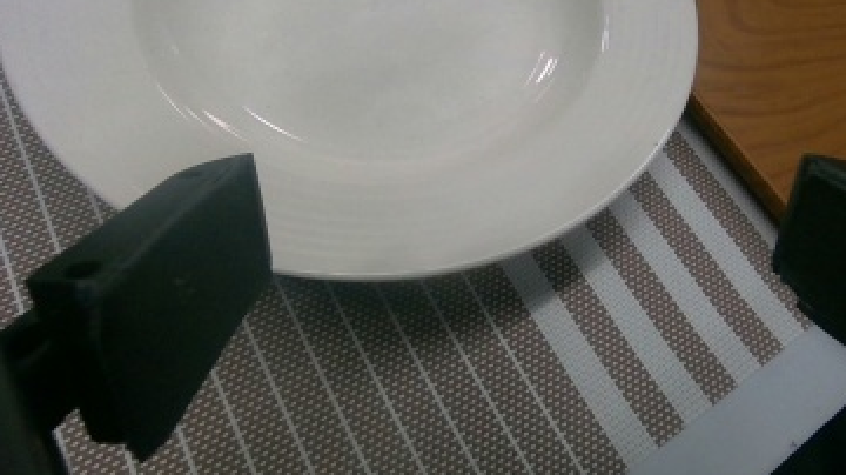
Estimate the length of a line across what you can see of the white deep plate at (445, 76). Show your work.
True size: about 18.5 cm
Edge pixels: (24, 108), (682, 108)
Apparent size = 682 - 24 = 658 px
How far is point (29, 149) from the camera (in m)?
0.160
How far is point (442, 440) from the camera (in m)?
0.146
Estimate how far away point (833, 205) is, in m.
0.074
